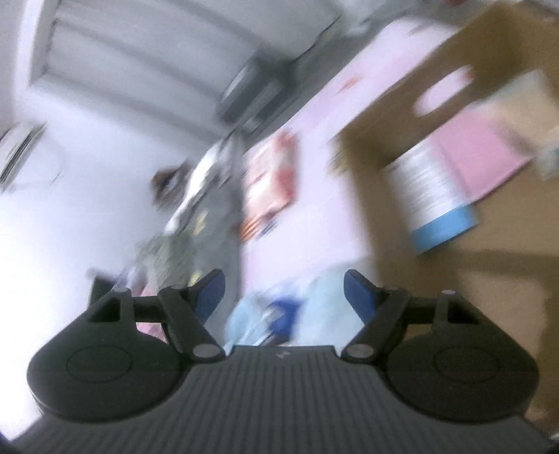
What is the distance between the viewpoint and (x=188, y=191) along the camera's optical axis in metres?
0.962

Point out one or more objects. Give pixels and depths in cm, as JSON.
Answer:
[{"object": "box", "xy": [454, 272], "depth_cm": 23.5}]

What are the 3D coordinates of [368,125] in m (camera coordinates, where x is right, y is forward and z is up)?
(0.096, 0.278, 0.102)

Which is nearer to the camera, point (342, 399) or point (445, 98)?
point (342, 399)

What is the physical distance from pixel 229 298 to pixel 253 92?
5.238 feet

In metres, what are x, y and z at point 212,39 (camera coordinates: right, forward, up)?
(-0.642, 1.872, 1.537)

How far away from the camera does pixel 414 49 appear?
378 millimetres

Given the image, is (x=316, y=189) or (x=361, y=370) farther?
(x=316, y=189)

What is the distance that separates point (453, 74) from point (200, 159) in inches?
110.76

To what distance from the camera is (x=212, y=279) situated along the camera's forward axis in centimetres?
11.5

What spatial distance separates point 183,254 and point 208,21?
2019 millimetres

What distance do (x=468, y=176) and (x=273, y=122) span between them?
1837 mm

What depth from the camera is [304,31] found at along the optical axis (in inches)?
72.79

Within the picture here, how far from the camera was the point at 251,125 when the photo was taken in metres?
2.009

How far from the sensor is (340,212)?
414 mm

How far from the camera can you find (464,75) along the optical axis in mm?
218

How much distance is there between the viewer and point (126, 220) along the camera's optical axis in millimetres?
2473

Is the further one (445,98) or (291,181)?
(291,181)
